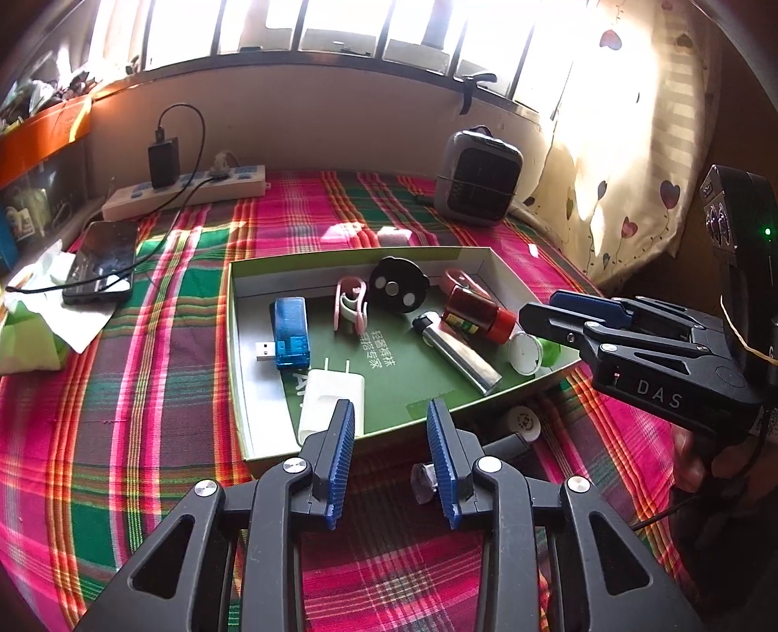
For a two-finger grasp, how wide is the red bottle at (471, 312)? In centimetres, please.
3.0 cm.
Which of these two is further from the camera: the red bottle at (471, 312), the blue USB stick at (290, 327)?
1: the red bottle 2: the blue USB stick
1: the red bottle
